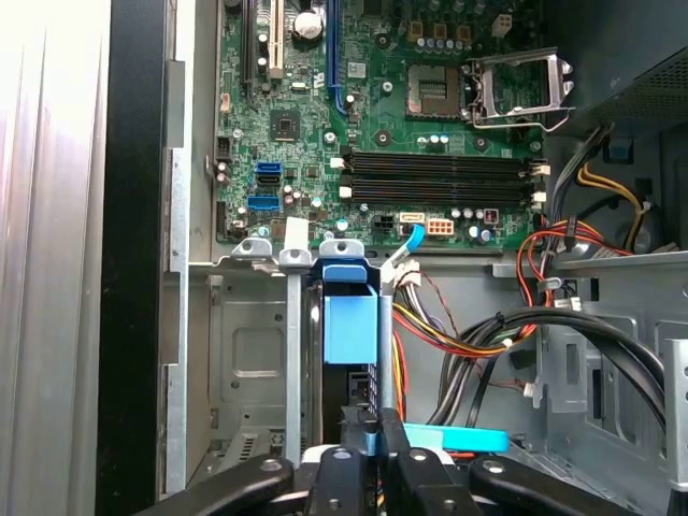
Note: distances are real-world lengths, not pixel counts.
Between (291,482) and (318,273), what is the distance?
0.282 feet

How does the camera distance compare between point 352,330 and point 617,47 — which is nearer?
point 352,330

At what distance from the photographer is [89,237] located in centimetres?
31.6

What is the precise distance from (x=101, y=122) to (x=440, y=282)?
11.33 inches

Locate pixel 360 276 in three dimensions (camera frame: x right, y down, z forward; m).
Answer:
(0.006, 0.005, 0.164)

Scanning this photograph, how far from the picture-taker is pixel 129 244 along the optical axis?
0.470 ft

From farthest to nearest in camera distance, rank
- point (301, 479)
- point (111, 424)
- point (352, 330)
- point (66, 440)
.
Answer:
point (66, 440) → point (352, 330) → point (111, 424) → point (301, 479)

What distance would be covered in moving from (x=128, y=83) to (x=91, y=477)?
29.0 cm

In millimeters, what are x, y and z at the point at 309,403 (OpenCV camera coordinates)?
(-14, 57, 173)

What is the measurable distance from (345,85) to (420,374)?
22.9cm

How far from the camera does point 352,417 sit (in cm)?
16.3

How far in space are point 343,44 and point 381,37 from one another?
30 mm

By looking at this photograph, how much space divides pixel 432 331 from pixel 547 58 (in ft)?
0.737

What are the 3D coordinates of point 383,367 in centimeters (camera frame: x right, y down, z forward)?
(1.6, 4.2, 17.3)

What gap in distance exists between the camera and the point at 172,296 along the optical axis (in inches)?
5.93

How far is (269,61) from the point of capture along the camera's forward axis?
31.3 centimetres

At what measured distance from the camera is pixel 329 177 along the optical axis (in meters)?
0.316

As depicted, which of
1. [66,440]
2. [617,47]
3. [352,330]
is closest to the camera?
[352,330]

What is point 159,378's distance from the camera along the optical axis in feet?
0.471

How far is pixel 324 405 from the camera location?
169 mm

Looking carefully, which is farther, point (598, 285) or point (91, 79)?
point (91, 79)

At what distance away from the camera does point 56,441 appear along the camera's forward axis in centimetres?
30.4

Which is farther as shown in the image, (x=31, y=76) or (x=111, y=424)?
(x=31, y=76)
